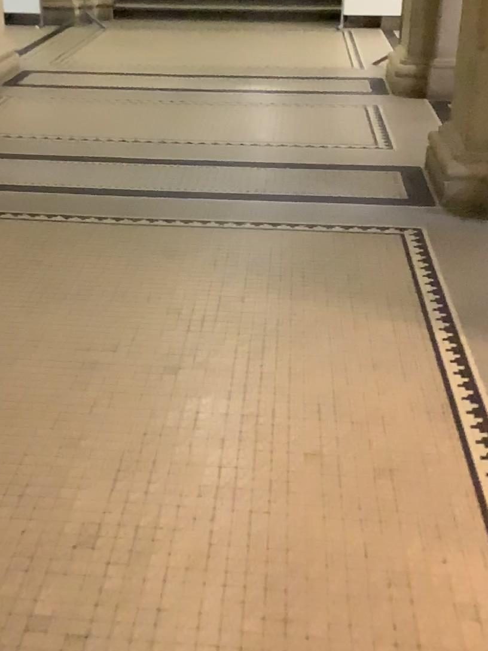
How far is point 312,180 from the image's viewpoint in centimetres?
478

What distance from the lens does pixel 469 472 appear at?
2548mm

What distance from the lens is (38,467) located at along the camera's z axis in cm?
249

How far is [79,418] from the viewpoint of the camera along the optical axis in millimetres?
2718

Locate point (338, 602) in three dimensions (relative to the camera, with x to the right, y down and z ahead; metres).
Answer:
(0.20, 0.58, 2.09)

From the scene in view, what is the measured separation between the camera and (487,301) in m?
3.52

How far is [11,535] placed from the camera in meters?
2.24

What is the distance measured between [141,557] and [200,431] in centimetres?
54

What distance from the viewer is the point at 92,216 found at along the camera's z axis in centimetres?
431

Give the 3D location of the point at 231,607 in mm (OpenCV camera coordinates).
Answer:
(-28, 585, 2064)

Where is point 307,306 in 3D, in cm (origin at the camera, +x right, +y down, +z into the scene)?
(23, -7, 347)

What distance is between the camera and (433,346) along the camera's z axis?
3.20 m

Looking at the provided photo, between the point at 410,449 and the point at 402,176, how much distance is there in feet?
8.25

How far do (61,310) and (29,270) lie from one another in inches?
16.5

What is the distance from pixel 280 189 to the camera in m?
4.67
